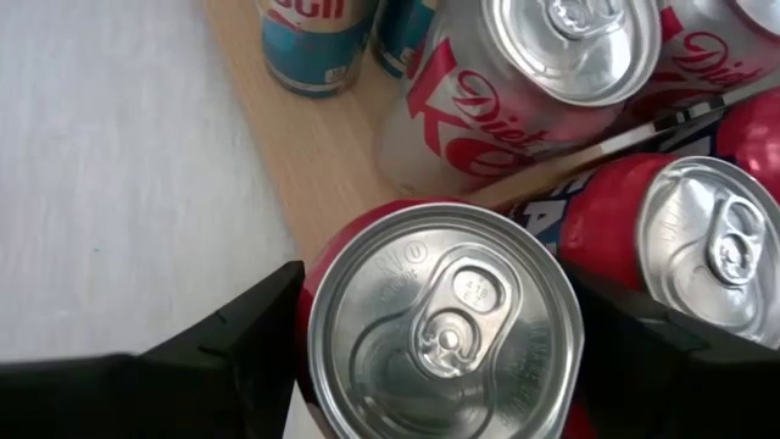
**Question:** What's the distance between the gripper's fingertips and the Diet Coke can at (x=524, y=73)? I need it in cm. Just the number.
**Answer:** 6.1

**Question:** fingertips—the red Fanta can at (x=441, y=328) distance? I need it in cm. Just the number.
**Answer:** 3.2

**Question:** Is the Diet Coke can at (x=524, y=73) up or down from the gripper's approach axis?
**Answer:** up

